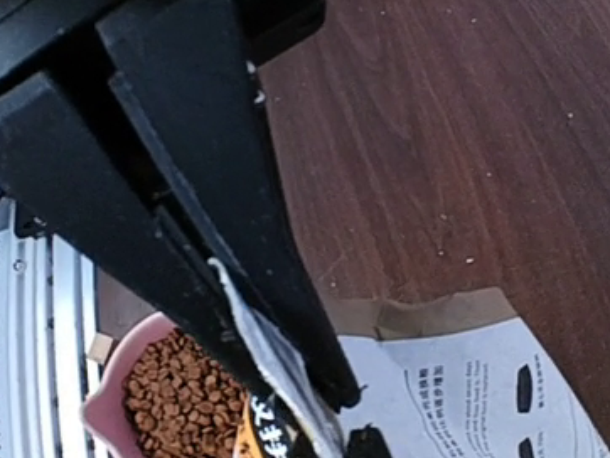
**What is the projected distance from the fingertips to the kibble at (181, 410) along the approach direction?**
16.2 cm

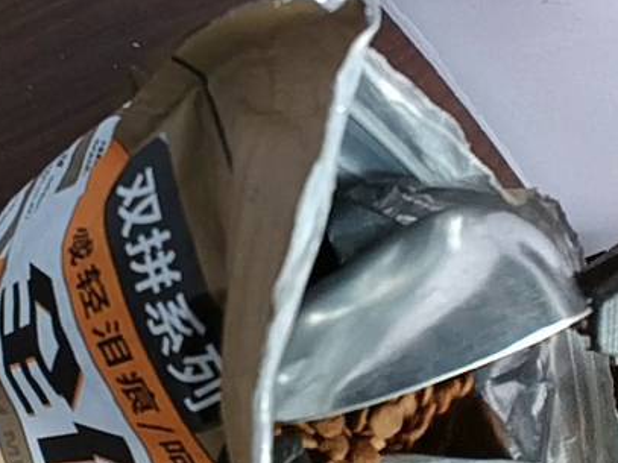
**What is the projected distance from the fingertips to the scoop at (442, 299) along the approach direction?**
1.5 cm

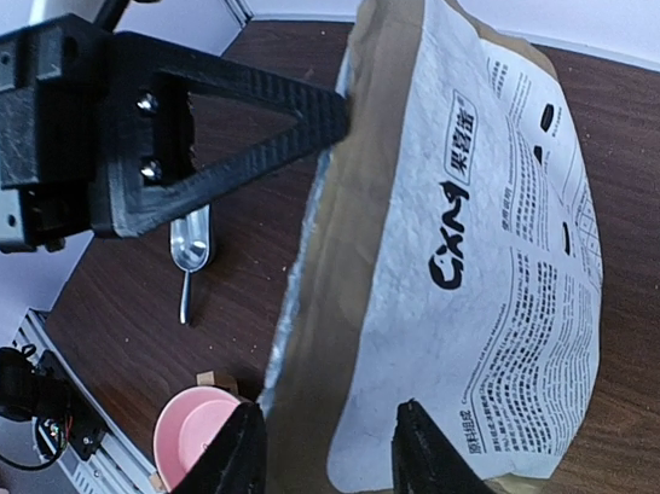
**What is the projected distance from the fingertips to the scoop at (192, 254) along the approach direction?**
35.2 cm

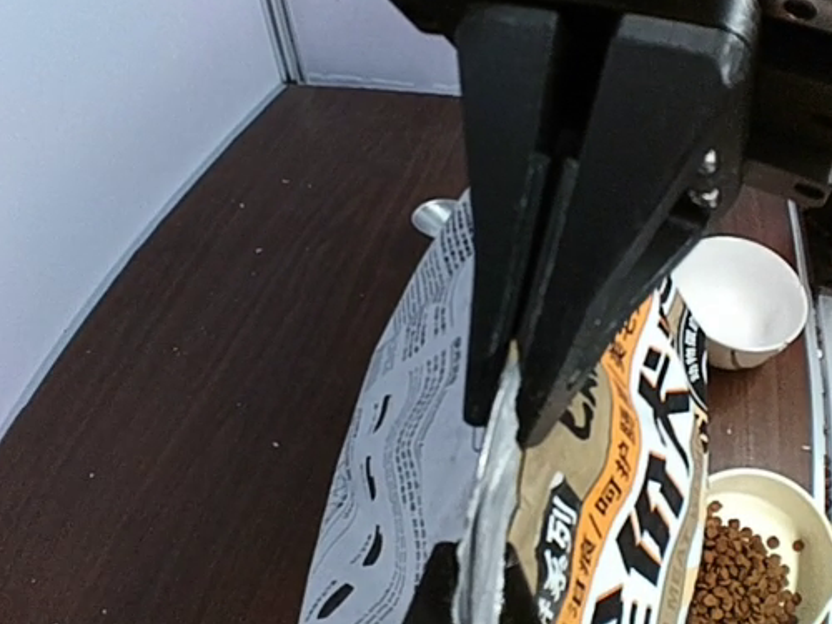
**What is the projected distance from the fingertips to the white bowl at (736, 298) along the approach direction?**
34.0 cm

